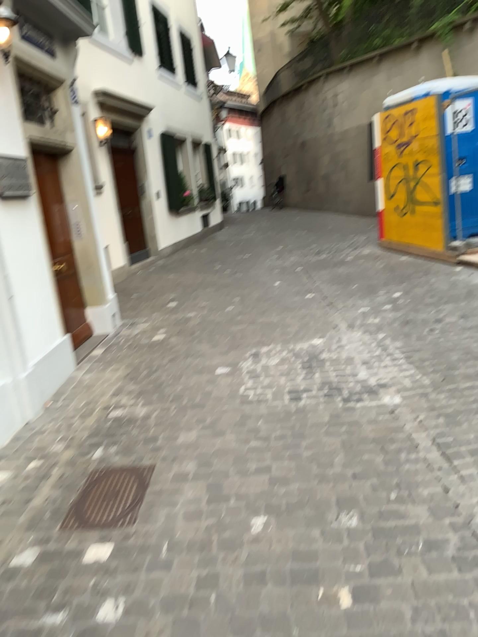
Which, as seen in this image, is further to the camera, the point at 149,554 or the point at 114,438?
the point at 114,438

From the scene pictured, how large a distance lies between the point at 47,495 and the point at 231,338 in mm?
2527

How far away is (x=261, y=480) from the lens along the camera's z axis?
2654mm

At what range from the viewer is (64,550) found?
2.29 metres

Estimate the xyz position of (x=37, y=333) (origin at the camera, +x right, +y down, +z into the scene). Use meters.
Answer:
(-1.50, 0.12, 3.93)

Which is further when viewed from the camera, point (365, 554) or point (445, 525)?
point (445, 525)

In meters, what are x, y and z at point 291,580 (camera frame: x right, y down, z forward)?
(0.19, 0.99, 1.99)

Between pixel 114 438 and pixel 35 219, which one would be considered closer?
pixel 114 438

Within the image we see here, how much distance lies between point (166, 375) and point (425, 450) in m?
2.10

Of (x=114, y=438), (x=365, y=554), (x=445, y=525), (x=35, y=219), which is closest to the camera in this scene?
(x=365, y=554)

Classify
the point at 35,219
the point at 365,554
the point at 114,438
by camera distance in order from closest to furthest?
the point at 365,554
the point at 114,438
the point at 35,219

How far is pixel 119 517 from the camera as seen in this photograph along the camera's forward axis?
2.48 meters

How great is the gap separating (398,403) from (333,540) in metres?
1.39

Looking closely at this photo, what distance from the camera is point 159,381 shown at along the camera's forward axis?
4.10 metres

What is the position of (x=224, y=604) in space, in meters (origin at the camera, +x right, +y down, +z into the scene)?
(-0.06, 1.03, 1.90)

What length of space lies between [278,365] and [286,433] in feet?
3.74

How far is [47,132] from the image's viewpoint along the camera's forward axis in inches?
183

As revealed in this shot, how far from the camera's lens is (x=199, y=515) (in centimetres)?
243

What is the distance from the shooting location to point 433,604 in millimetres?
1822

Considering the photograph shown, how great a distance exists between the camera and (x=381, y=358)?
4.18 m

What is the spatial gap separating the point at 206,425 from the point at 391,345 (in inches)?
75.1

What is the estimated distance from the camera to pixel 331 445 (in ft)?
9.59

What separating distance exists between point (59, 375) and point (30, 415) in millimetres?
618
